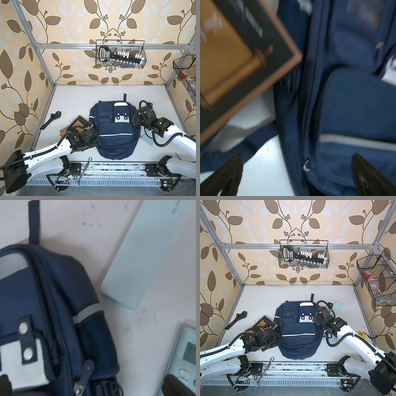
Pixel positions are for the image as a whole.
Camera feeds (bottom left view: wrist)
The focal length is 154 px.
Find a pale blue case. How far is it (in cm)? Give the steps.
Position in the image: (145, 249)
Endpoints: (126, 234), (165, 253)
Size in pixels = sqrt((165 - 126)^2 + (253 - 234)^2) = 43 px
True size ≈ 6.7 cm
Distance from the camera = focal length * true size / size in pixels = 154 * 6.7 / 43 = 24.0 cm
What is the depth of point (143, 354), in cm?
22.1
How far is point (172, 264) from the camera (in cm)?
23.9
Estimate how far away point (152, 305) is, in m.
0.23
